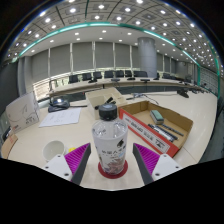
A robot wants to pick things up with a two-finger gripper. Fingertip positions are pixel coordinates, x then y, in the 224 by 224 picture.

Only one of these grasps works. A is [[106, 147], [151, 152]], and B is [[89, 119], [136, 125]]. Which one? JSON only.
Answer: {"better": "B", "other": "slips"}

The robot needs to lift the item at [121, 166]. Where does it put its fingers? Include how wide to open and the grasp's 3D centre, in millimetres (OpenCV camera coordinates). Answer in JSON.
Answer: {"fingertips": [[90, 121], [131, 128]], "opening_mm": 73, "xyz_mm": [-6, 21, 141]}

